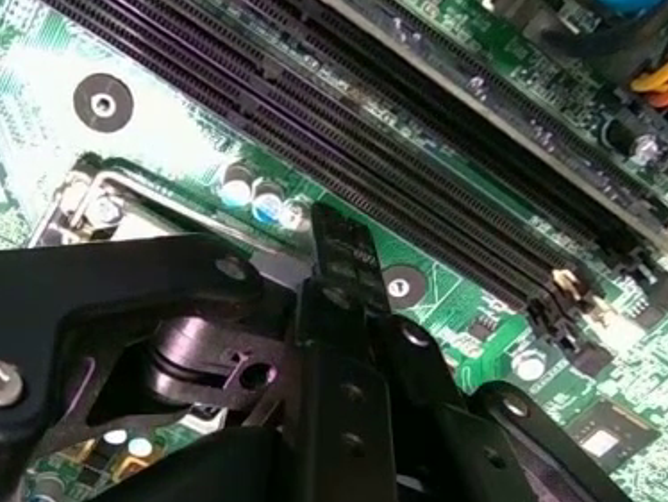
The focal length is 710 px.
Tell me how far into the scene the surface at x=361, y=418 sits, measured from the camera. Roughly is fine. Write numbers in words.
eighty-eight millimetres
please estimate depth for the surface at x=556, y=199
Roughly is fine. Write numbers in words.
one hundred forty-eight millimetres
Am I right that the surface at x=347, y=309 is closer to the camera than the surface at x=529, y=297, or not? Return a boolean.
true
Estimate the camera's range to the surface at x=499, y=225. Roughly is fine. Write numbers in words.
one hundred fifty millimetres
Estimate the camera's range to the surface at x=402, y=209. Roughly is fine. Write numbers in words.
one hundred forty-nine millimetres
